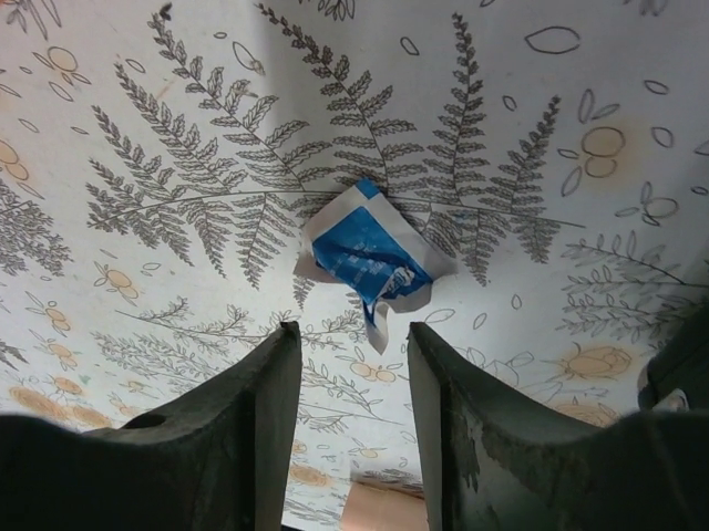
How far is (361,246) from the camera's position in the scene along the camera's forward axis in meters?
0.143

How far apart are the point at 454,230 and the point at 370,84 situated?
0.048 m

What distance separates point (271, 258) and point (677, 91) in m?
0.120

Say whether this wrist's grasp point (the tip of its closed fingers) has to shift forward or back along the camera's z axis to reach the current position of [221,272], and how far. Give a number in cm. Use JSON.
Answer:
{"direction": "forward", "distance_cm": 2.6}

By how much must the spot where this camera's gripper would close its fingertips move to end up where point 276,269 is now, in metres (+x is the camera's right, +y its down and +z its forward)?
(-0.027, -0.019, 0.018)

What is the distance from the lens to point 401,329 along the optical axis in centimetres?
17.3

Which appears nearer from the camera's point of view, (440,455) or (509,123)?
(440,455)

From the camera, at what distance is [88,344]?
0.794ft

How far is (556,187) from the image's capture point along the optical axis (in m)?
0.120

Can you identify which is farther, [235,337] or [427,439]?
[235,337]

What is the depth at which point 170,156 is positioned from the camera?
0.471ft

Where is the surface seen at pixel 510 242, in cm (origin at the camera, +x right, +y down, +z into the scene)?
(4.4, -0.6, 13.5)

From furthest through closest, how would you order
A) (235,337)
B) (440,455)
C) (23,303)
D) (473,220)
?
(23,303), (235,337), (473,220), (440,455)

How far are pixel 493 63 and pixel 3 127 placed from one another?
150 millimetres

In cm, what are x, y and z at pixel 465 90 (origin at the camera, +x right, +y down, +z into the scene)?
(2.5, -4.0, 10.9)

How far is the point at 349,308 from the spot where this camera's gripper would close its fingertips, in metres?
0.024

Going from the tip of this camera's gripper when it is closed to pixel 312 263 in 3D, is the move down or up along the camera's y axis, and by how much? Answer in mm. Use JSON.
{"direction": "up", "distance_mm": 21}

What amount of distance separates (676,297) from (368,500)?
7.75 inches

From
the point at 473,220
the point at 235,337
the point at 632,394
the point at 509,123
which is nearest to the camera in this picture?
the point at 509,123

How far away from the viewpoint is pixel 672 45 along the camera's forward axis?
93 mm

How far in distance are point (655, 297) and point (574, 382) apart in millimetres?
48

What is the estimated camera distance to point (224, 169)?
0.142 meters

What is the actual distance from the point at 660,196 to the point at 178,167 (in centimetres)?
13.2

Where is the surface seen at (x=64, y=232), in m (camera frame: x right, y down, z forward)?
(-0.111, -0.012, 0.182)

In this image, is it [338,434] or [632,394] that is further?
[338,434]

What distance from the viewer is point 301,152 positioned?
0.431 feet

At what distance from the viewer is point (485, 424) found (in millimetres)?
70
